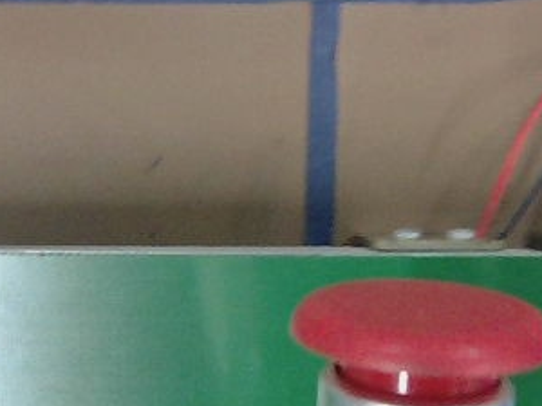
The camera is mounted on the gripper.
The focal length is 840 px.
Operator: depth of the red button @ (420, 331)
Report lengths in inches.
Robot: Depth: 5.1 inches.
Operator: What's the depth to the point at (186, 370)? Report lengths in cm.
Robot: 21.6 centimetres from the camera.
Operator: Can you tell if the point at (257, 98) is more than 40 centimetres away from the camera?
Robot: No.
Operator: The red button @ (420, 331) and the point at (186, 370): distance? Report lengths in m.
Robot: Somewhere around 0.100 metres.
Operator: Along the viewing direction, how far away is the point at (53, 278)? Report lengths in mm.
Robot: Approximately 217 millimetres.
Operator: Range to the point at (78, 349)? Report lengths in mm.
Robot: The depth is 218 millimetres.
